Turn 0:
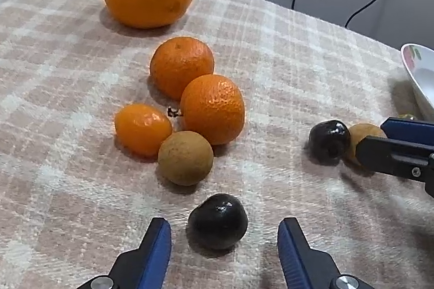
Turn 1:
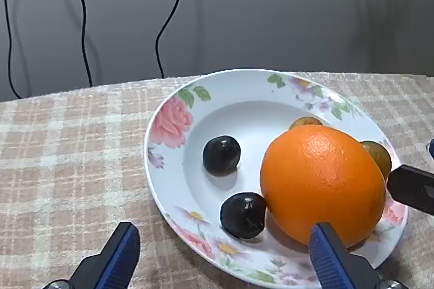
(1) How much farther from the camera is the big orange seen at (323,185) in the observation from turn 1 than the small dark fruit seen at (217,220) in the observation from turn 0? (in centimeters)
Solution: 2.5 cm
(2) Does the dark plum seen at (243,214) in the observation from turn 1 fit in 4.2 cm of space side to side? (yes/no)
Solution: yes
